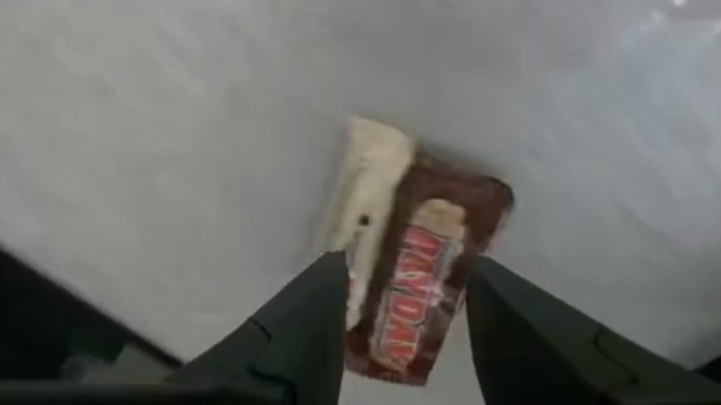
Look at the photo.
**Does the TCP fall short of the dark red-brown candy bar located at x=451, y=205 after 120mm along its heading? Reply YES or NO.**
NO

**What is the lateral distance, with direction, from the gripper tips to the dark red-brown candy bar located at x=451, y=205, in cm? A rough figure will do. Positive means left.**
-2

